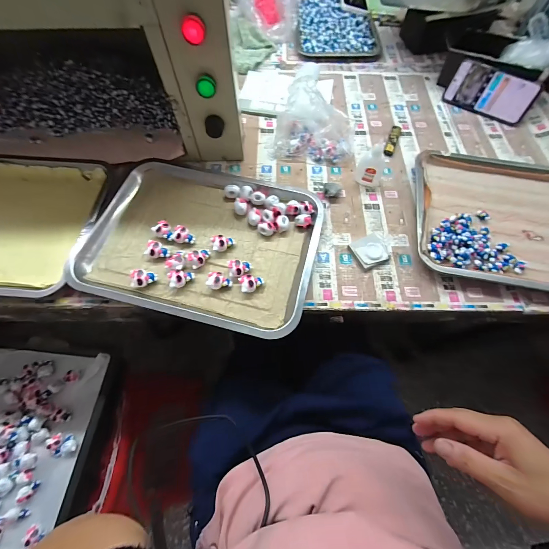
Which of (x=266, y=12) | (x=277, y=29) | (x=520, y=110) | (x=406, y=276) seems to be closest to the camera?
(x=406, y=276)

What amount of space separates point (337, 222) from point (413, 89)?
40.4 centimetres

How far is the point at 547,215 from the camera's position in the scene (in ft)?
1.46

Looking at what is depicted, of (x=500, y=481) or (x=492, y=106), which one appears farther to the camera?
(x=492, y=106)

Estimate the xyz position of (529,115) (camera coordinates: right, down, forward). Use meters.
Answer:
(0.512, -0.319, 0.539)

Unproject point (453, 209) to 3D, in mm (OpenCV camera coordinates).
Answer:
(321, -117, 487)

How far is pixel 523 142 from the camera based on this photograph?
53.3cm

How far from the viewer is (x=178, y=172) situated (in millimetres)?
503

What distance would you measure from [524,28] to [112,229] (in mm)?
885

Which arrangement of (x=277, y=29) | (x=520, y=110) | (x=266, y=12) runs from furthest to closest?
(x=266, y=12) → (x=277, y=29) → (x=520, y=110)

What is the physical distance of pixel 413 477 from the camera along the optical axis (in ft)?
1.18

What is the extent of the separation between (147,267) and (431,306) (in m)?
0.43

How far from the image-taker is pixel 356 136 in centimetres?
56.1

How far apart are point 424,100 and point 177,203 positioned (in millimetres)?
567

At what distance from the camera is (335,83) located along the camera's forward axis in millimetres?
623

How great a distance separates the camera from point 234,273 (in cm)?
41.2

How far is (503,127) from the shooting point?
54.5cm

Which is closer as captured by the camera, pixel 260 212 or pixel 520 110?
pixel 260 212

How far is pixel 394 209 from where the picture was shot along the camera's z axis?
482mm

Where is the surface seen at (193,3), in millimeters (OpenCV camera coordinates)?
(-94, -316, 320)

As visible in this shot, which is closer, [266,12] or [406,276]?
[406,276]

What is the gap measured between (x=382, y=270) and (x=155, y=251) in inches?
13.82

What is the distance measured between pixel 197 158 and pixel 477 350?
101.7cm
